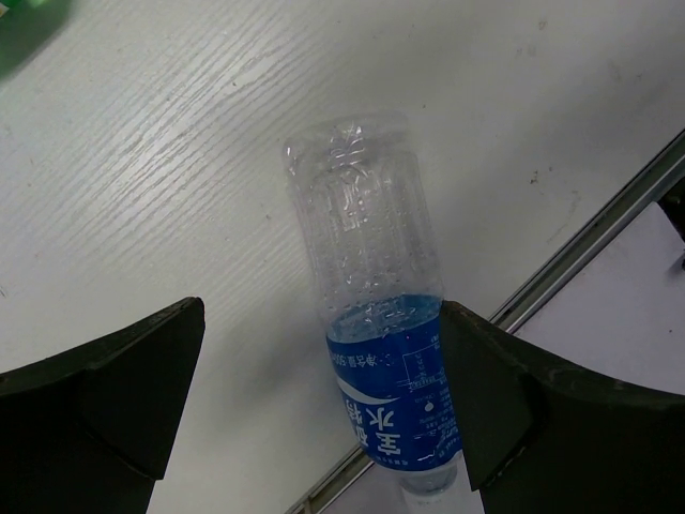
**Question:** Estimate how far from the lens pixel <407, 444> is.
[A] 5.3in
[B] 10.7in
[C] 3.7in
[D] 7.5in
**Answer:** [D] 7.5in

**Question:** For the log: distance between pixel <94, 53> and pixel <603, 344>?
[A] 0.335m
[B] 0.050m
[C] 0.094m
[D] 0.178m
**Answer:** [A] 0.335m

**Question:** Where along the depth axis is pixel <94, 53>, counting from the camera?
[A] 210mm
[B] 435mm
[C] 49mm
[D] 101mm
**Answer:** [A] 210mm

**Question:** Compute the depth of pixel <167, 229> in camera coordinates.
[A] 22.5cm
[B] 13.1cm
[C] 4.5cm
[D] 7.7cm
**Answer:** [A] 22.5cm

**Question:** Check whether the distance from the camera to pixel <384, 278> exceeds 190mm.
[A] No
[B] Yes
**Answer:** [B] Yes

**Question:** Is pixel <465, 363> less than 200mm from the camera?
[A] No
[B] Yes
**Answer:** [B] Yes

